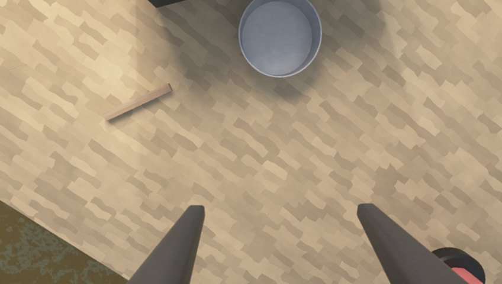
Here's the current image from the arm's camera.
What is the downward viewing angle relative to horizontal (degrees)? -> ~79 deg.
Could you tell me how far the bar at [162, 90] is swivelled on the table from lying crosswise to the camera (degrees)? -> ~24 deg.
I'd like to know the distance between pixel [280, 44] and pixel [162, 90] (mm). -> ~149 millimeters.
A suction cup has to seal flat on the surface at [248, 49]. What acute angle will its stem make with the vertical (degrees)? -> ~0 deg.
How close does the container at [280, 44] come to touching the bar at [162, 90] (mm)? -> ~94 millimeters.
